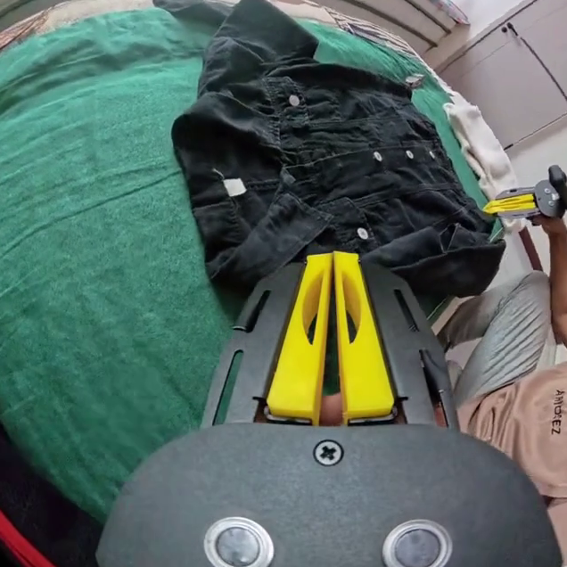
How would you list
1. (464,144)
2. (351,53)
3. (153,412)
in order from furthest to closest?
(464,144)
(351,53)
(153,412)

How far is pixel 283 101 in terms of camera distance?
13.52 inches

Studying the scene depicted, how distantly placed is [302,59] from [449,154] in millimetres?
501

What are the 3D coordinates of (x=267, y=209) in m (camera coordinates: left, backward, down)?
(0.022, -0.299, -0.090)

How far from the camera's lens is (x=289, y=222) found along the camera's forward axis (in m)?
0.294

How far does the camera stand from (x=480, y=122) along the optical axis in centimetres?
62.9

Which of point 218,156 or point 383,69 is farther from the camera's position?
point 383,69

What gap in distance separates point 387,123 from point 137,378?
594mm

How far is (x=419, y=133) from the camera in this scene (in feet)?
1.571

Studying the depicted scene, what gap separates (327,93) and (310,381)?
49.1 cm

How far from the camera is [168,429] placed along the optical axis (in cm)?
21.3

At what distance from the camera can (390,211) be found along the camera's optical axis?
1.262ft

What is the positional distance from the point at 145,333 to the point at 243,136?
0.252 m

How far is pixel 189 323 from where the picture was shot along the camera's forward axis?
0.797ft

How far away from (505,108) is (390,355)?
8.719ft

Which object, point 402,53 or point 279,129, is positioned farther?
point 402,53

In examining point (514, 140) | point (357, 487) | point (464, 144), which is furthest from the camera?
point (514, 140)

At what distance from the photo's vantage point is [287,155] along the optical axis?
12.95 inches

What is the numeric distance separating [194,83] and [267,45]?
0.174m

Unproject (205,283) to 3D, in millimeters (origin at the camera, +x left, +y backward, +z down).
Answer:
(80, -255, 0)

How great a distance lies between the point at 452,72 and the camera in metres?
1.433

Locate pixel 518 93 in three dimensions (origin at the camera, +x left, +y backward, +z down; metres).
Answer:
(-1.890, -1.060, -1.610)
